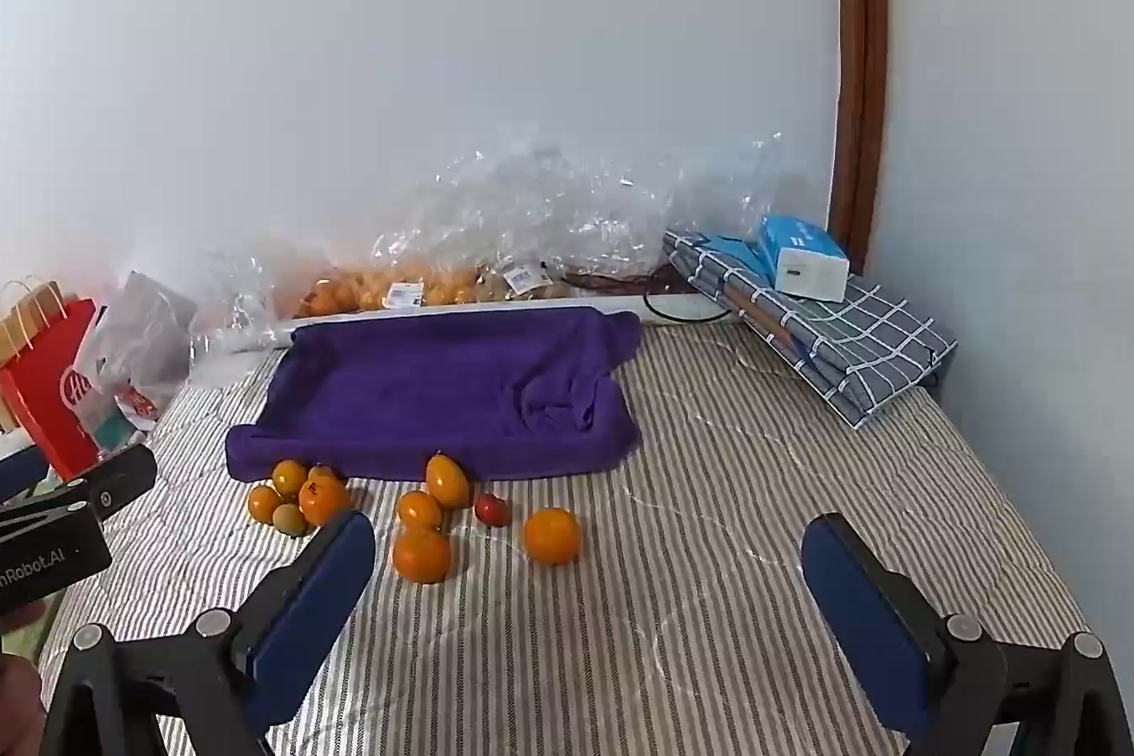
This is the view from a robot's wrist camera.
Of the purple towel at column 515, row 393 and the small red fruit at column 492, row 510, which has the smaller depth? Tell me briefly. The nearer one is the small red fruit.
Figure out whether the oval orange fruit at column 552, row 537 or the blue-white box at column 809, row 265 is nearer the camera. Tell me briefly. Pretty sure it's the oval orange fruit.
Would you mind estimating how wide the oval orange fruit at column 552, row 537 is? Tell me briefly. That'd be about 3.9 centimeters.
